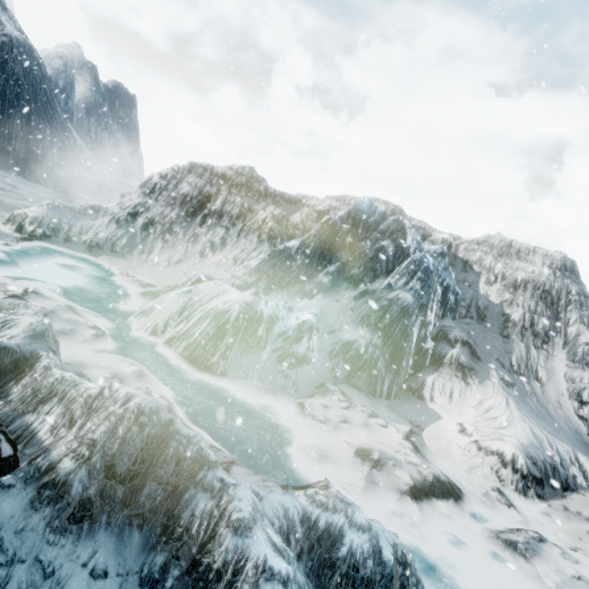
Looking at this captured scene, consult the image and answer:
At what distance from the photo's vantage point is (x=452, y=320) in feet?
43.0

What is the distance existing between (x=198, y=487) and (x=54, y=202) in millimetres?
14692

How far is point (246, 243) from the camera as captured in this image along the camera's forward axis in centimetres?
1601

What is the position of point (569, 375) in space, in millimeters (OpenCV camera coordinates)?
(7646, 2168, 12486)

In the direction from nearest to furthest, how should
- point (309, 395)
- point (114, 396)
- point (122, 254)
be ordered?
point (114, 396)
point (309, 395)
point (122, 254)

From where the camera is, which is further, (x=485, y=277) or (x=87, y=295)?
(x=485, y=277)

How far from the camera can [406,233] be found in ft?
48.3

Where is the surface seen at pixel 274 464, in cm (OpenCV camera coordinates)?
(-31, 236, 632)

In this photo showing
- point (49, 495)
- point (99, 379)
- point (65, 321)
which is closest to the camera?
point (49, 495)

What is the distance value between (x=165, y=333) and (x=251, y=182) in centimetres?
1072

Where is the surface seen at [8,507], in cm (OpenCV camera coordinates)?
(-183, 134, 280)

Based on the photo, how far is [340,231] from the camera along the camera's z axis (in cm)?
1429

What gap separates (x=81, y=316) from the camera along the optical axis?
8077 mm

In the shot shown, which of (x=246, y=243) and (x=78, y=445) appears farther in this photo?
(x=246, y=243)

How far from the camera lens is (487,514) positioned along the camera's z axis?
6998mm

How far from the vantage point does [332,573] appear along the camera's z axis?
3.68 m

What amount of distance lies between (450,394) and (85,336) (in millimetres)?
8223

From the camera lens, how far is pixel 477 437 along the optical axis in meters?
9.05

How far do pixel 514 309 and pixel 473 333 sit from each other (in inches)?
74.4

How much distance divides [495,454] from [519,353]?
17.7 feet

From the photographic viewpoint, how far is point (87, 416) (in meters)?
3.33

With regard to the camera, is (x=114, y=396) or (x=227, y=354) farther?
(x=227, y=354)

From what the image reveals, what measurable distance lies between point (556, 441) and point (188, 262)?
1171 cm
